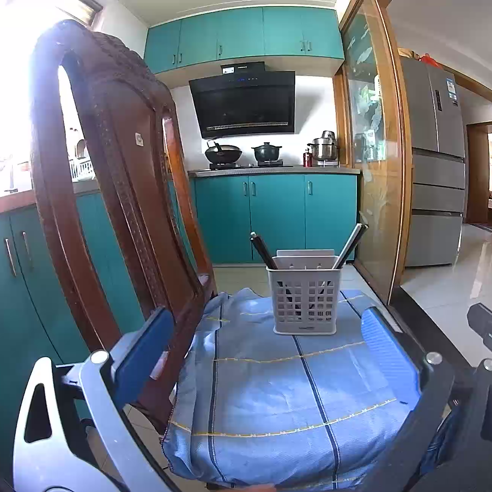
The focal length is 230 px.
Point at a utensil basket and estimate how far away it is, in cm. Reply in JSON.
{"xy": [304, 286], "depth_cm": 43.6}
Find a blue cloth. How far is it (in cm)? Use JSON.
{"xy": [290, 412], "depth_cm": 28.4}
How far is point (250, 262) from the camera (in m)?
1.910
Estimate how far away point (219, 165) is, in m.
1.856
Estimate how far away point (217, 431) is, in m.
0.247
